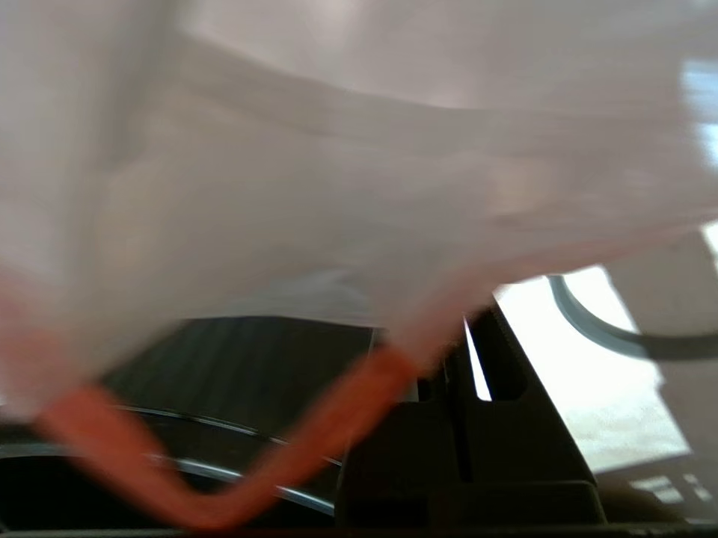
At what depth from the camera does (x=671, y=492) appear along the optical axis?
593 millimetres

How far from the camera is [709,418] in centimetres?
49.6

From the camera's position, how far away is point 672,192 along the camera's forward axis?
348 millimetres

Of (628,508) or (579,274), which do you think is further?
(628,508)

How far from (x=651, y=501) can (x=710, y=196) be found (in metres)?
0.471

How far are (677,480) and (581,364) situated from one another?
0.257m

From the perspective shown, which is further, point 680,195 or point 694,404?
point 694,404

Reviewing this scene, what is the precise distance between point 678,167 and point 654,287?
121mm

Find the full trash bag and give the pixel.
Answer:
[330,172]

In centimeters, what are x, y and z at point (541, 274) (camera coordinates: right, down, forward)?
(16.1, 0.5, 41.4)

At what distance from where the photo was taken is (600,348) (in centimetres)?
46.6

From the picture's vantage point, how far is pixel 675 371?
46.6 centimetres

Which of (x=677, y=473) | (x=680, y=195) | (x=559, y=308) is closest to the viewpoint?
(x=680, y=195)

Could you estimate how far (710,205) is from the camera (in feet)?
1.140

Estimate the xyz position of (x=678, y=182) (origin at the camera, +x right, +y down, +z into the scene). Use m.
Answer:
(0.238, -0.065, 0.342)

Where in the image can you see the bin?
[247,359]

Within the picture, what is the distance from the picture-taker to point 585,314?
44.0 cm

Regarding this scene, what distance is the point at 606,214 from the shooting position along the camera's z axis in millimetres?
367

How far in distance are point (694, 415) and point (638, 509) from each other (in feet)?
0.704
